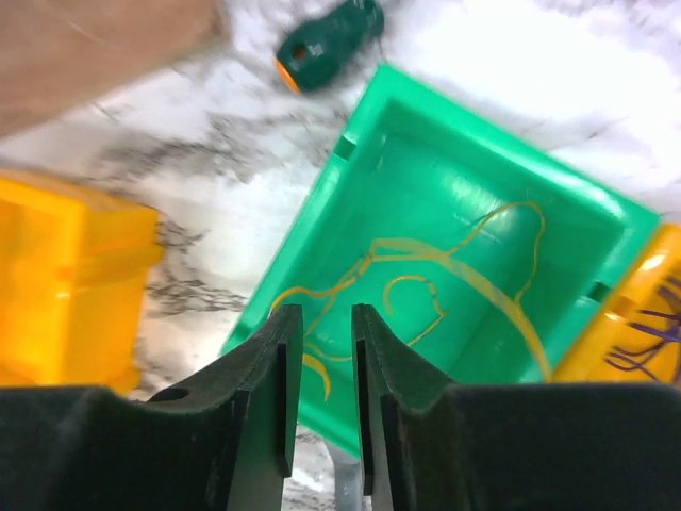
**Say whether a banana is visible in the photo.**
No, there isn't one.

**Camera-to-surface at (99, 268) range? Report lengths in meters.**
The camera is 0.207 metres from the surface at (99, 268).

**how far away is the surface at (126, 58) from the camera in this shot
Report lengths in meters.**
Around 0.242 metres.

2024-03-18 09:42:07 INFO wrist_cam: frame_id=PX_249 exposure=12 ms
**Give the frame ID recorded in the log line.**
The frame ID is PX_249.

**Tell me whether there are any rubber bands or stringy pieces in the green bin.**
Yes, there are some thin orange-yellow stringy pieces in the green bin.

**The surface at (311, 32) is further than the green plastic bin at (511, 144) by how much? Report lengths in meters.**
The surface at (311, 32) is 0.052 metres farther back.

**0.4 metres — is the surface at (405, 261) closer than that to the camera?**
yes

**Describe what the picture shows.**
A black two-fingered gripper is above a green bin holding thin orange-yellow strands, with yellow bins on either side and a dark green object nearby on a marbled surface.

